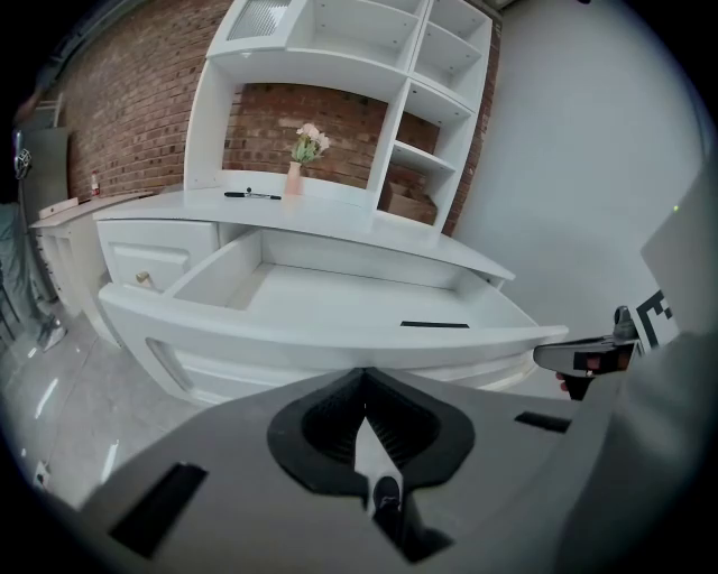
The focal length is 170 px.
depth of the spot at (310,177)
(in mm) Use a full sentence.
The camera sees the spot at (310,177) at a depth of 716 mm.

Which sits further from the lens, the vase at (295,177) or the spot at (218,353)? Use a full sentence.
Of the pair the spot at (218,353) and the vase at (295,177), the one farther out is the vase at (295,177).

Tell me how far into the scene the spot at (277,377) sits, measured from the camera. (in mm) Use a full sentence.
The depth of the spot at (277,377) is 103 mm.

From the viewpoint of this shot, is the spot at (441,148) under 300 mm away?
no

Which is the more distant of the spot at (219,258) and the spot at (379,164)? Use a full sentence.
Ranking the spot at (219,258) and the spot at (379,164) by depth, the farther comes out as the spot at (379,164).

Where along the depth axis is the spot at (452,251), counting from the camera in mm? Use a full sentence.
The distance from the camera to the spot at (452,251) comes out to 330 mm.

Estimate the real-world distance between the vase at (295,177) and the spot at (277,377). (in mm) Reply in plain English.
Straight-line distance, the vase at (295,177) to the spot at (277,377): 723 mm.

